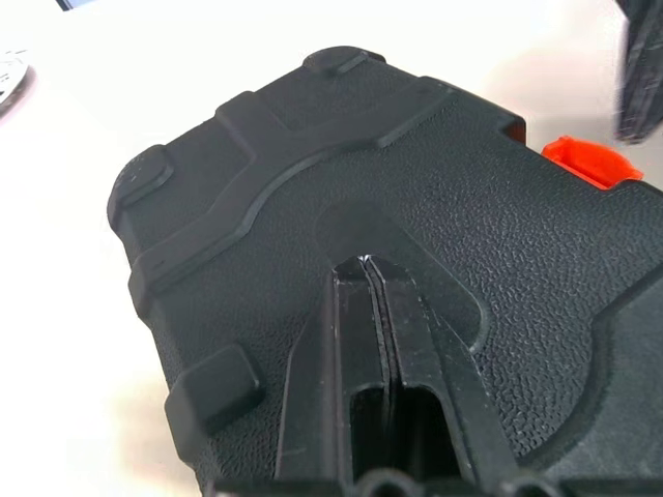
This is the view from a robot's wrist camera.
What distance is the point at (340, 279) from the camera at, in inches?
I'd estimate 3.4in.
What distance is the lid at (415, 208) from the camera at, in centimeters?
11.7cm or so.
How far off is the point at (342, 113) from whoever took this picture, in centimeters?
15.4cm, roughly.
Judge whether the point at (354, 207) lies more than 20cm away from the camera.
No
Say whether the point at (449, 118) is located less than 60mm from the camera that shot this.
No
